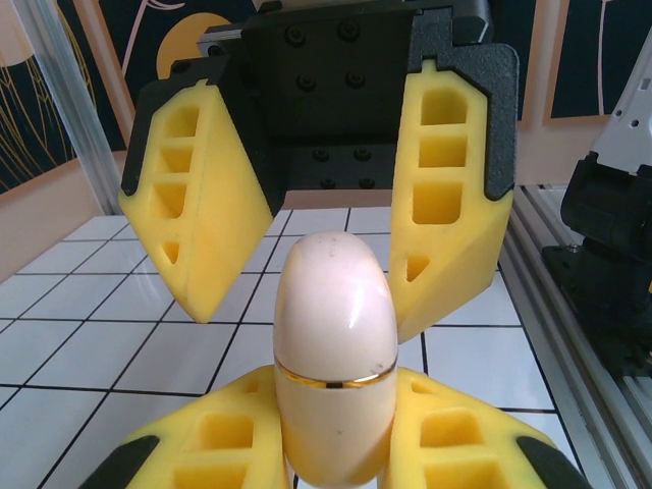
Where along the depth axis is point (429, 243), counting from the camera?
8.6 centimetres

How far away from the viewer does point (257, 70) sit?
13.2 centimetres

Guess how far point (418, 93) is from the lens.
9.6 centimetres

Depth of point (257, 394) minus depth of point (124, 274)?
-49.9 centimetres

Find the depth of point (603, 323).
38.1 centimetres

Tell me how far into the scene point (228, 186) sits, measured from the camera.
11.9 centimetres

